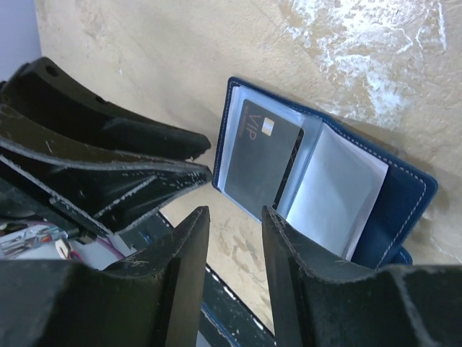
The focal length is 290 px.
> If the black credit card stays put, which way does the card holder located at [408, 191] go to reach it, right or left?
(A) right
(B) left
B
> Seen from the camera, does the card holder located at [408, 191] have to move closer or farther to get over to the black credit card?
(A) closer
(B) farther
B
